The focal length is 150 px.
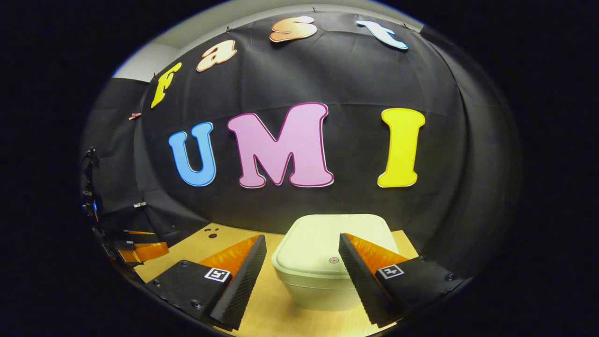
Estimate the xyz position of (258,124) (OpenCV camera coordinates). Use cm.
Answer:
(-13.6, -18.1, 45.5)

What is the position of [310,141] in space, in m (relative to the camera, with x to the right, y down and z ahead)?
(0.031, -0.110, 0.446)

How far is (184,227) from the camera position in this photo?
2.382 ft

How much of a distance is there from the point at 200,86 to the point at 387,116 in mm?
733

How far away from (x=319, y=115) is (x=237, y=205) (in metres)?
0.541

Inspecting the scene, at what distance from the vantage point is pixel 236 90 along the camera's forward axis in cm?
42.5

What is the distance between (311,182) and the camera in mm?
501

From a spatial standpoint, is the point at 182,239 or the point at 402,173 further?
the point at 182,239

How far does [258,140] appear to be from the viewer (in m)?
0.474

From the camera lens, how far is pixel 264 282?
1.189 ft

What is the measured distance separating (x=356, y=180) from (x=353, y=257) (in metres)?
0.406

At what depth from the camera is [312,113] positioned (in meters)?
0.414

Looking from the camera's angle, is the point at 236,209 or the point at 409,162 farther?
the point at 236,209

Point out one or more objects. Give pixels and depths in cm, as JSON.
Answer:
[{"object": "bin", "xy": [322, 272], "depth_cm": 16.4}]

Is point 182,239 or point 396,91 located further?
point 182,239

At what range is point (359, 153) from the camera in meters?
0.433

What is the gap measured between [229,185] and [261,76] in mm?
492

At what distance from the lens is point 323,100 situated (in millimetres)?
398
